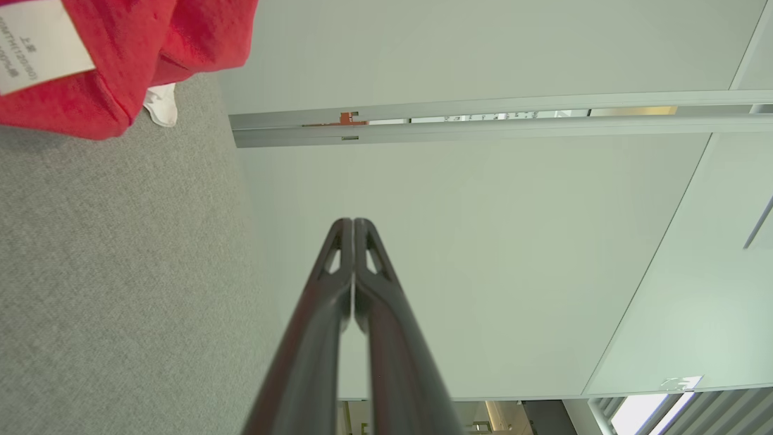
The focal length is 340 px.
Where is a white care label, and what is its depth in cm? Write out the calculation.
Position in the image: (20, 36)
Endpoints: (13, 3), (36, 84)
Size in pixels = √((36 - 13)² + (84 - 3)²) = 84 px
Real size ≈ 2.7 cm
Distance from the camera = focal length × real size / size in pixels = 340 × 2.7 / 84 = 10.9 cm
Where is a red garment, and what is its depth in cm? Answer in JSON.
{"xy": [164, 20], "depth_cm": 13.8}
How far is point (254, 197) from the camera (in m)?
0.788
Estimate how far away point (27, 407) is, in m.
0.141
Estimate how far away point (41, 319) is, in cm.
14.9
